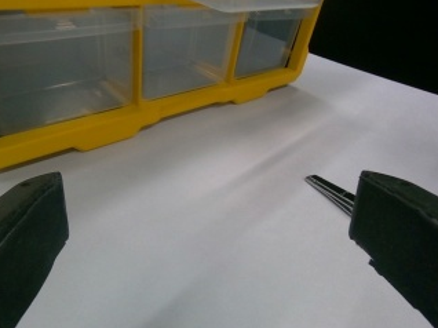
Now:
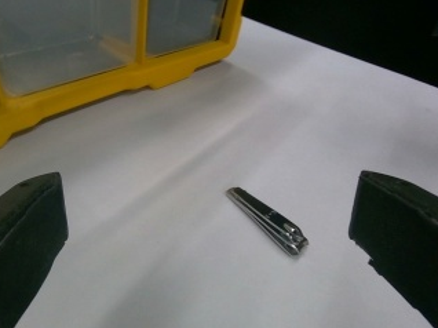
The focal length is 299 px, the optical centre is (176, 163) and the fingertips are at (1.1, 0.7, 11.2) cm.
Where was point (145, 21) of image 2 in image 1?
[236, 50]
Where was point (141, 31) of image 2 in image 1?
[232, 57]
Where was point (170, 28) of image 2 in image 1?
[247, 58]
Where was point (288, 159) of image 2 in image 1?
[354, 160]
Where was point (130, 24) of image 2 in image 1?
[224, 52]
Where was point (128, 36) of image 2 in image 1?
[220, 62]
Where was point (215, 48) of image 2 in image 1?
[284, 74]
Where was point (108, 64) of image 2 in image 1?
[204, 81]
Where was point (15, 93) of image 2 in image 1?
[146, 98]
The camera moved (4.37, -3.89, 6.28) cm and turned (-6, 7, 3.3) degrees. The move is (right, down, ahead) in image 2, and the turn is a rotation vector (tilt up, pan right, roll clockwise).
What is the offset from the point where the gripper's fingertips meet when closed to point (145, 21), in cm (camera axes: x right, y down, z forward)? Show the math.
In image 1: (236, 50)
Lens distortion: small
With the camera's turn undone = (236, 50) rotated by (6, -7, -3.3) degrees = (193, 12)
Disparity in x = 193 − 145 = 48 px
Pixels from centre = 193 − 176 = 17 px
Depth = (focal length × move right − pixels from centre × move ahead) ÷ disparity = (299 × 4.37 − 17 × 6.28) ÷ 48 = (1306.63 − 106.76) ÷ 48 = 1199.87 ÷ 48 = 25.0 cm
Right of the camera = (x − centre x) × depth ÷ focal length = (145 − 176) × 25.0 ÷ 299 = -2.6 cm
Down from the camera = (y − centre y) × depth ÷ focal length = (21 − 163) × 25.0 ÷ 299 = -11.9 cm
From the fingertips = (right, down, depth) − fingertips = (-2.6, -11.9, 25.0) − (1.1, 0.7, 11.2) = (-3.7, -12.6, 13.8) cm
Between the fingers? no
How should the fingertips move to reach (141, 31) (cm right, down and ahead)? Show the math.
In image 1: (232, 57)
Lens distortion: small
With the camera's turn undone = (232, 57) rotated by (6, -7, -3.3) degrees = (189, 20)
Disparity in x = 189 − 141 = 48 px
Pixels from centre = 189 − 176 = 13 px
Depth = (focal length × move right − pixels from centre × move ahead) ÷ disparity = (299 × 4.37 − 13 × 6.28) ÷ 48 = (1306.63 − 81.64) ÷ 48 = 1224.99 ÷ 48 = 25.5 cm
Right of the camera = (x − centre x) × depth ÷ focal length = (141 − 176) × 25.5 ÷ 299 = -3.0 cm
Down from the camera = (y − centre y) × depth ÷ focal length = (31 − 163) × 25.5 ÷ 299 = -11.3 cm
From the fingertips = (right, down, depth) − fingertips = (-3.0, -11.3, 25.5) − (1.1, 0.7, 11.2) = (-4.1, -12.0, 14.3) cm
Between the fingers? no
